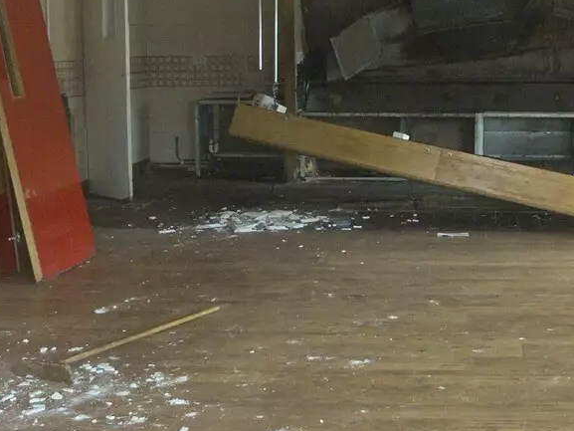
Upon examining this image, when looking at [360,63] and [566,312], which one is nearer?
[566,312]

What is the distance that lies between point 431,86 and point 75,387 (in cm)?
561

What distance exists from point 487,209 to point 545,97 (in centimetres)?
168

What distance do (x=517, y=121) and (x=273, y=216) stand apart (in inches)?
102

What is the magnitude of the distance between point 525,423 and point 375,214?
407 cm

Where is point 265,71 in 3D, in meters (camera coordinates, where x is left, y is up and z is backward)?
(0.19, 1.40, -9.45)

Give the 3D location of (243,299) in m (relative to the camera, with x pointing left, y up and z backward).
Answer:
(0.21, -0.42, -5.00)

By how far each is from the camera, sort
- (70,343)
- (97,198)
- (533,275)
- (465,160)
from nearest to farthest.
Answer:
(70,343) → (533,275) → (465,160) → (97,198)

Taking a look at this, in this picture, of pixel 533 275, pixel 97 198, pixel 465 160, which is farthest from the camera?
pixel 97 198

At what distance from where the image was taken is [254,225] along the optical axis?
22.7ft

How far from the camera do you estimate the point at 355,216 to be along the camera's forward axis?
7.20m

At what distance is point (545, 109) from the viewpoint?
27.9 ft

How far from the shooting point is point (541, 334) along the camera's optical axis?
420 centimetres

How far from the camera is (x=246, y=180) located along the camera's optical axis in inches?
355

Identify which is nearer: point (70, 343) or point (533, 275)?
point (70, 343)

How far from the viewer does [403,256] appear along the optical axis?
5.83 metres

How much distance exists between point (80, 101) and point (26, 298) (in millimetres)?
3399

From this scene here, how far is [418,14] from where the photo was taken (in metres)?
8.69

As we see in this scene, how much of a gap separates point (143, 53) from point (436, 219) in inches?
159

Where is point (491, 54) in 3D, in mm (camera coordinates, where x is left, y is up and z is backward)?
(-1890, 1492, -8685)

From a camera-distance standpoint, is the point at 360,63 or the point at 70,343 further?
the point at 360,63

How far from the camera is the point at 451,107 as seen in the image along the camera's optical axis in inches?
340

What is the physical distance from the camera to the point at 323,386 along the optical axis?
147 inches
